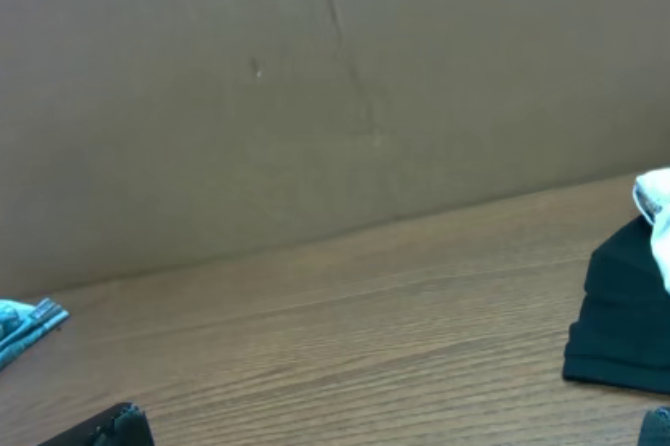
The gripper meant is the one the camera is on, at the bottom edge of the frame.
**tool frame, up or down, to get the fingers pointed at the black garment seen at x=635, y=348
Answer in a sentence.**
Shift down.

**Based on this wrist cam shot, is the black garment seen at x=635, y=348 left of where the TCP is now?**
no

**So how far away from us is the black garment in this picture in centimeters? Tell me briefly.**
About 33.7 cm from the camera.

